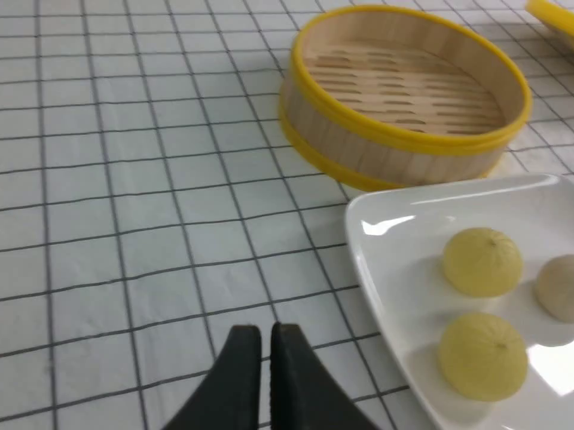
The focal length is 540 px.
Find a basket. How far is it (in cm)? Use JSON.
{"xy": [406, 99], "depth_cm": 51.4}
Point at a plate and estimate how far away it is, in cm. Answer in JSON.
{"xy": [403, 221], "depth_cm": 43.1}
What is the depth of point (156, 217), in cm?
41.6
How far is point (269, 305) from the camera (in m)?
0.375
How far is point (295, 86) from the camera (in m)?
0.469
